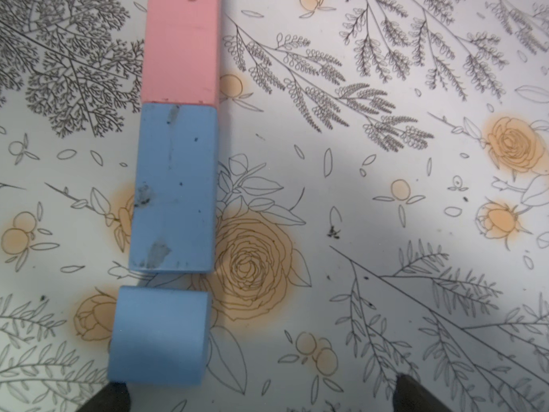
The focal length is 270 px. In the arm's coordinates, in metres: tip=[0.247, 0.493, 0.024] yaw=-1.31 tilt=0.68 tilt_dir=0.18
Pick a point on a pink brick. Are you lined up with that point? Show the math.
Pink brick: at (180, 52)
Spot straight below the gripper: (258, 382)
Error right in the picture ~ -0.035 m
Error up in the picture ~ 0.124 m
Picture right, in the arm's axes = (cos(yaw), sin(yaw)) = (cos(-1.31), sin(-1.31)) = (0.258, -0.966)
Picture up, in the arm's axes = (-sin(yaw), cos(yaw)) = (0.966, 0.258)
Move = error right * picture right + error up * picture up = -0.035 * (0.258, -0.966) + 0.124 * (0.966, 0.258) = (0.111, 0.066) m
Target = tip + move = (0.247, 0.493) + (0.111, 0.066) = (0.358, 0.559) m
Length of the move = sqrt(0.111**2 + 0.066**2) = 0.129 m
Lined up (within 0.02 m)? 0.129 >= 0.02, so no
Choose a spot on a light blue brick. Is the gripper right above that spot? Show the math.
Light blue brick: at (172, 188)
Spot straight below the gripper: (258, 382)
Error right in the picture ~ -0.035 m
Error up in the picture ~ 0.068 m
Picture right, in the arm's axes = (cos(yaw), sin(yaw)) = (cos(-1.31), sin(-1.31)) = (0.258, -0.966)
Picture up, in the arm's axes = (-sin(yaw), cos(yaw)) = (0.966, 0.258)
Move = error right * picture right + error up * picture up = -0.035 * (0.258, -0.966) + 0.068 * (0.966, 0.258) = (0.057, 0.051) m
Target = tip + move = (0.247, 0.493) + (0.057, 0.051) = (0.304, 0.544) m
Length of the move = sqrt(0.057**2 + 0.051**2) = 0.076 m
Lined up (within 0.02 m)? 0.076 >= 0.02, so no
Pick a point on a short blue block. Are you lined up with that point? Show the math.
Short blue block: at (158, 337)
Spot straight below the gripper: (258, 382)
Error right in the picture ~ -0.036 m
Error up in the picture ~ 0.018 m
Picture right, in the arm's axes = (cos(yaw), sin(yaw)) = (cos(-1.31), sin(-1.31)) = (0.258, -0.966)
Picture up, in the arm's axes = (-sin(yaw), cos(yaw)) = (0.966, 0.258)
Move = error right * picture right + error up * picture up = -0.036 * (0.258, -0.966) + 0.018 * (0.966, 0.258) = (0.008, 0.039) m
Target = tip + move = (0.247, 0.493) + (0.008, 0.039) = (0.255, 0.532) m
Length of the move = sqrt(0.008**2 + 0.039**2) = 0.040 m
Lined up (within 0.02 m)? 0.040 >= 0.02, so no
